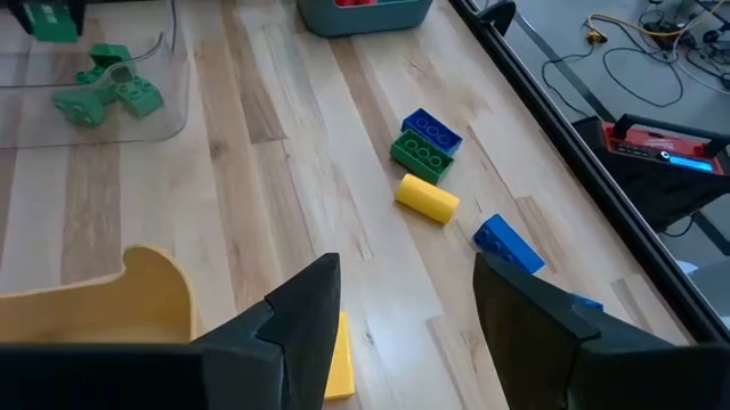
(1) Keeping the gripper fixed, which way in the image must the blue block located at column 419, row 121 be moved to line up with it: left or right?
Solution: left
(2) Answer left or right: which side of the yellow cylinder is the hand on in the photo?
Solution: left
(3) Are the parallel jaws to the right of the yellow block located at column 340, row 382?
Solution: yes
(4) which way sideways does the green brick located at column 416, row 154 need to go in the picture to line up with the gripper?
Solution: left
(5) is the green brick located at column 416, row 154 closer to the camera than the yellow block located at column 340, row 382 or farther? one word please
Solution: farther
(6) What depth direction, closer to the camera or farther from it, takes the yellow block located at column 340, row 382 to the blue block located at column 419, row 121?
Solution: farther
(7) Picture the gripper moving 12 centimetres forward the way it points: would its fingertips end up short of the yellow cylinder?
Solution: yes
